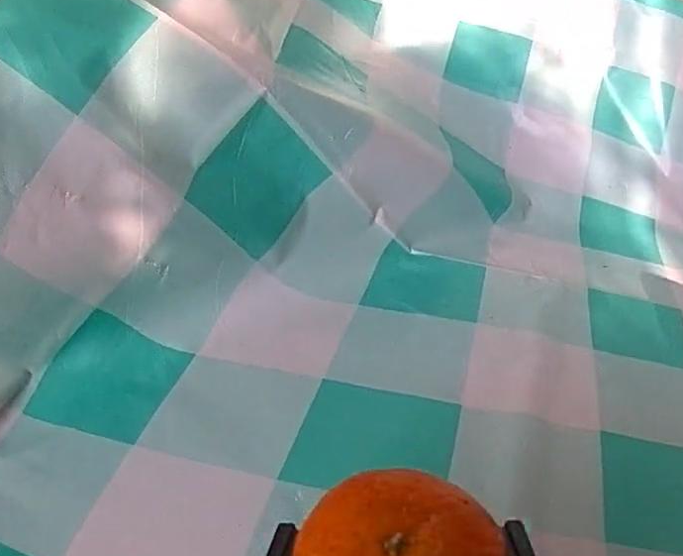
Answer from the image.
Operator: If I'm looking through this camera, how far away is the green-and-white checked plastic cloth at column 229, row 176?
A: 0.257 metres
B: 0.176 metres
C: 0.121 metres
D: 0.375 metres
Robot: A
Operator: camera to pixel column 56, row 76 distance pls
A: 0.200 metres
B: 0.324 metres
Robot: A
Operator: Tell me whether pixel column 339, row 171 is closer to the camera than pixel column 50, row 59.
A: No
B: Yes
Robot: A
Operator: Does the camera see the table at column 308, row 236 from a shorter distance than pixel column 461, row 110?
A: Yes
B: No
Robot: A
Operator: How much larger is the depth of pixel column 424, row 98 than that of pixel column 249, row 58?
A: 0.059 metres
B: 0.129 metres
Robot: B
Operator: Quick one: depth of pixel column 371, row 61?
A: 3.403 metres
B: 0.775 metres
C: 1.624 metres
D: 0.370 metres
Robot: D
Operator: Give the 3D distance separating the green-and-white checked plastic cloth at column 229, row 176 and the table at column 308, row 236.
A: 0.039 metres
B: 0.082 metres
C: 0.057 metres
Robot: C
